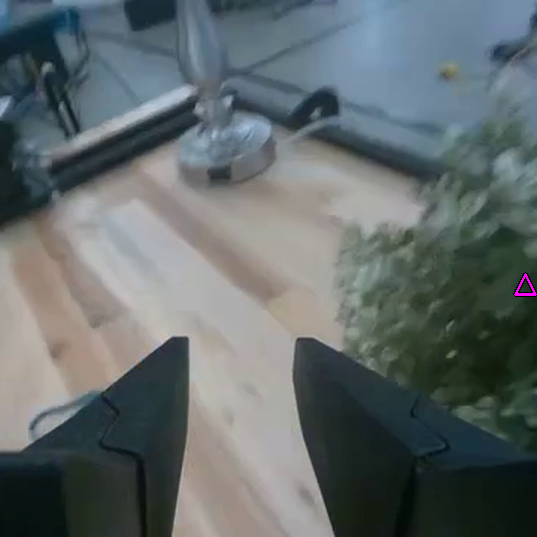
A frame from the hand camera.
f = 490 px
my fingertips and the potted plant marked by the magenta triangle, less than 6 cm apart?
no
